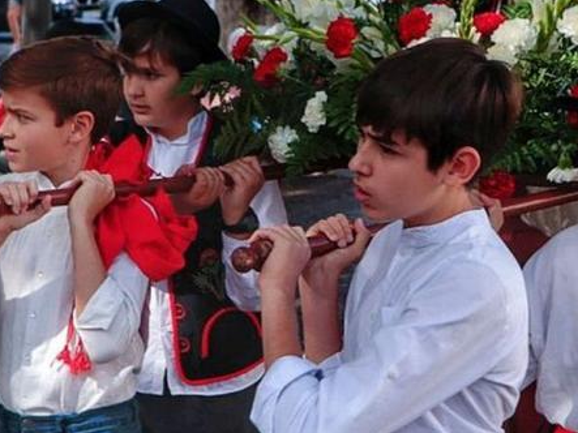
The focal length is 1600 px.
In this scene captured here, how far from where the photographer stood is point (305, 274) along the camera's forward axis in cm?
284

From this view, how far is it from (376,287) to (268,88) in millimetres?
1096

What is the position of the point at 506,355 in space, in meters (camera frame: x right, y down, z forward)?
(0.37, 0.24, 2.71)

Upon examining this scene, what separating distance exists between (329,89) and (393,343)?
122cm

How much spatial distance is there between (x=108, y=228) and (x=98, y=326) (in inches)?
7.5

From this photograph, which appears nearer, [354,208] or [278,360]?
[278,360]

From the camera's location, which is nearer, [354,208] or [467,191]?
[467,191]

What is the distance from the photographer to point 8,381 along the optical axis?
3.24 metres

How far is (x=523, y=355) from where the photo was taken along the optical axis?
9.12 ft

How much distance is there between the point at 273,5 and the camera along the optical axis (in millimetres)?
3894

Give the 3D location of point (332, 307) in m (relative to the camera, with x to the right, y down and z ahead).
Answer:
(0.08, 0.16, 2.90)

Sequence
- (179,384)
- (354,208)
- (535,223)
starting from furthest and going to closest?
(354,208) > (535,223) > (179,384)

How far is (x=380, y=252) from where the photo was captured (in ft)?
9.53

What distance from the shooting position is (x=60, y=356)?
10.4 ft

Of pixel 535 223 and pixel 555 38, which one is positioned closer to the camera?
pixel 555 38

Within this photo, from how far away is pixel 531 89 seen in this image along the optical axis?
3.64m

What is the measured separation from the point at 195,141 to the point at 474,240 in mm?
1385

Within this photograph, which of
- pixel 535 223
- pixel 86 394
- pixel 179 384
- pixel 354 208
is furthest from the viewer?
pixel 354 208

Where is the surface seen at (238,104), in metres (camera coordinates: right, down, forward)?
(-0.12, -0.27, 3.90)

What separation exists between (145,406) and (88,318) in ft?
2.67

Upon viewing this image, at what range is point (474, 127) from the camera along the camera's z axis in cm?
272

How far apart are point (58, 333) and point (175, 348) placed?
0.68 meters

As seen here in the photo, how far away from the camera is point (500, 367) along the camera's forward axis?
107 inches
